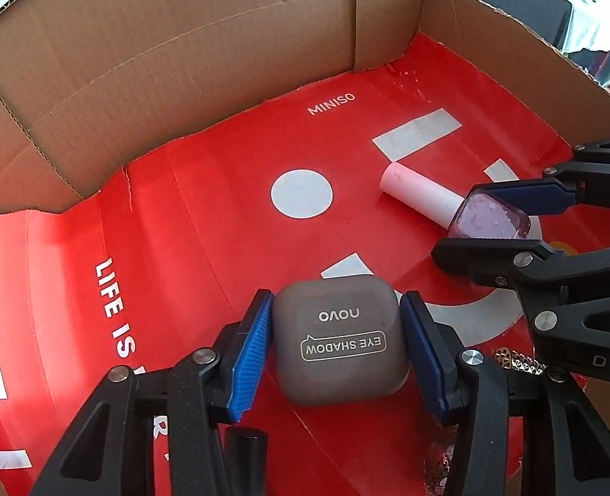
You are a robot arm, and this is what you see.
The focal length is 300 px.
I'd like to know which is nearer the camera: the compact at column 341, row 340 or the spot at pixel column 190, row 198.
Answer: The compact at column 341, row 340 is closer to the camera.
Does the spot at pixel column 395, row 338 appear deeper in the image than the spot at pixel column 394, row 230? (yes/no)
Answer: No.
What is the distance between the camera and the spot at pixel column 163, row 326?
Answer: About 0.127m.
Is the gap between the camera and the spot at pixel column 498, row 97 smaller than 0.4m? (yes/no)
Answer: Yes.
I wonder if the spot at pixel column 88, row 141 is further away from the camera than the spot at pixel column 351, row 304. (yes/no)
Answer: Yes.
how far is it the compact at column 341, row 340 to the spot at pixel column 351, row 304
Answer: That's roughly 0.014m.
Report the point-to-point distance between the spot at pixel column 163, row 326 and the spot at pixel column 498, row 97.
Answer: Close to 0.242m.
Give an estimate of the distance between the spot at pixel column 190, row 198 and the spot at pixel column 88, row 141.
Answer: Straight line: 0.076m.
